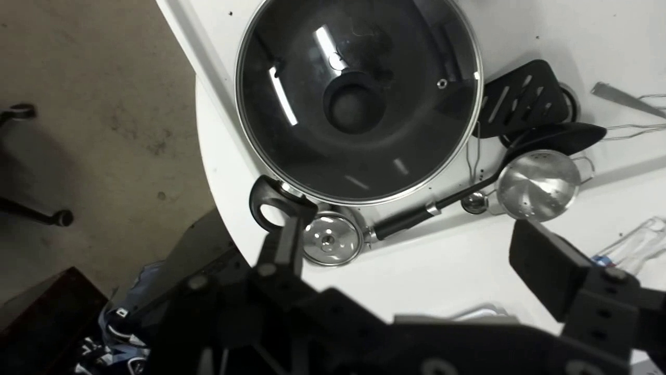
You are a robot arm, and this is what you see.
<question>If I'm looking through this camera, how far away is point (230, 318)?
A) 159 mm B) 109 mm</question>
<answer>B)</answer>
<question>From the camera, how far is the strainer near (539, 185)?
A) 464 mm B) 1067 mm C) 703 mm D) 306 mm</question>
<answer>A)</answer>
<question>From the camera's point of view, is the small lidded pan near (330, 240) or the slotted spatula near (525, 98) farther away?
A) the slotted spatula B) the small lidded pan</question>
<answer>B)</answer>
<question>Estimate depth: the pot handle near (256, 201).
A) 746 mm B) 448 mm</question>
<answer>B)</answer>
<question>What's the camera's distance to point (278, 44)?
A) 743 mm B) 1291 mm C) 246 mm D) 428 mm</question>
<answer>D)</answer>
<question>If you measured from the camera, would point (574, 150) or point (518, 334) be closer?
A) point (574, 150) B) point (518, 334)</question>
<answer>B)</answer>
